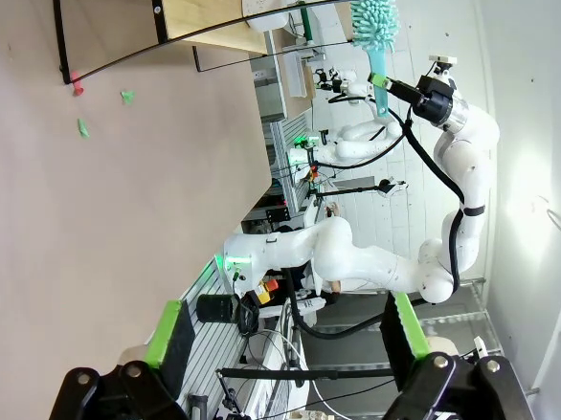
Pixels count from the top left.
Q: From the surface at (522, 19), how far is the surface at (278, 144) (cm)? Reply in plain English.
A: A straight line from the surface at (522, 19) to the surface at (278, 144) would be 210.0 cm long.
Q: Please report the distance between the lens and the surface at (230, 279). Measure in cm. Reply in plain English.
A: The surface at (230, 279) appears at a camera distance of 103.9 cm.
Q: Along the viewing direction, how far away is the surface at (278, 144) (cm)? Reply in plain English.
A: The camera sees the surface at (278, 144) at a depth of 200.7 cm.
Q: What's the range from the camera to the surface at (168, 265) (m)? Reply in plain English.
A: The z-distance from the camera to the surface at (168, 265) is 0.553 m.
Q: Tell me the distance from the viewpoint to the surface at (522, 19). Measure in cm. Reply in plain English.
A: The range from the camera to the surface at (522, 19) is 184.3 cm.
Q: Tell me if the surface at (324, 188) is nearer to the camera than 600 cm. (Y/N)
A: Y
